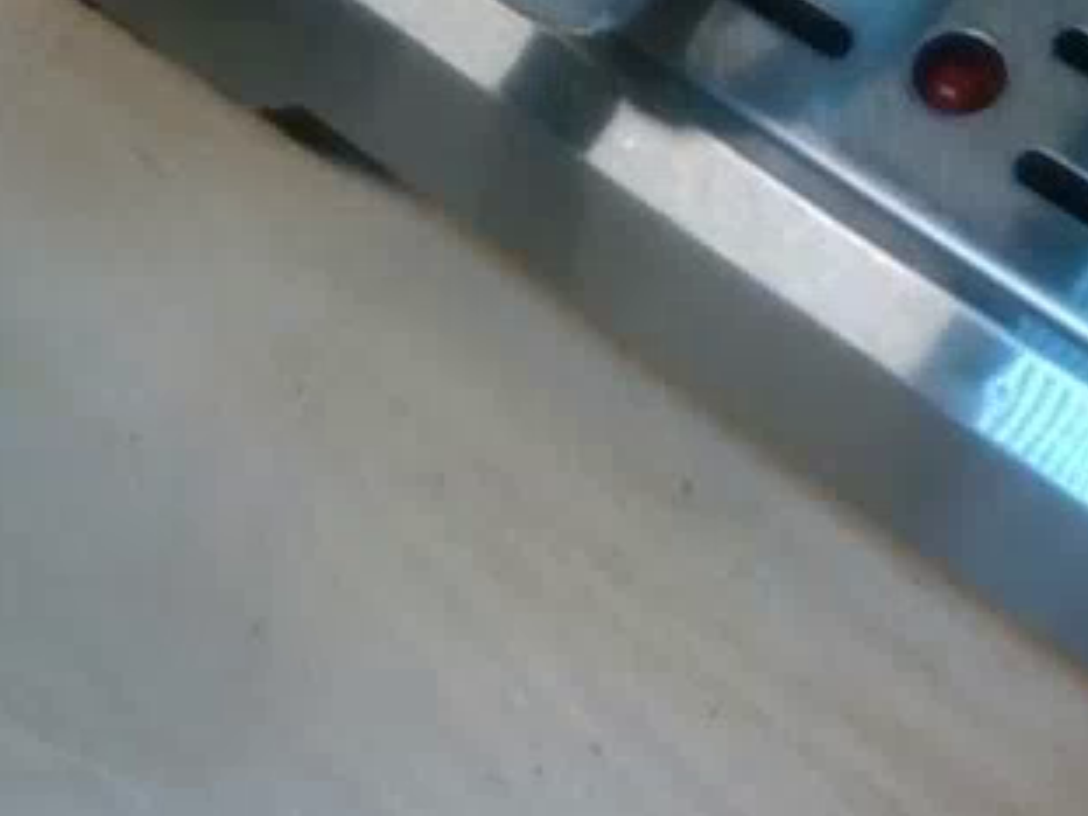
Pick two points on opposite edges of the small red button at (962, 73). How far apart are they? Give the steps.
Physical span ≈ 1.1 cm
Edges: (911, 73), (1009, 73)
Span in pixels = 1009 − 911 = 98 px
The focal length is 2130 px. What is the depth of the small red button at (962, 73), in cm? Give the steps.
Depth = focal length × physical span / span in pixels = 2130 × 1.1 / 98 = 23.9 cm
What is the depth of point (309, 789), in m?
0.29
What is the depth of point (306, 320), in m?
0.32
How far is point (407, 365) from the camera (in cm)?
31.3
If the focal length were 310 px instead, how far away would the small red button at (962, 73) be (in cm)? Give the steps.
Depth = focal length × physical span / span in pixels = 310 × 1.1 / 98 = 3.5 cm
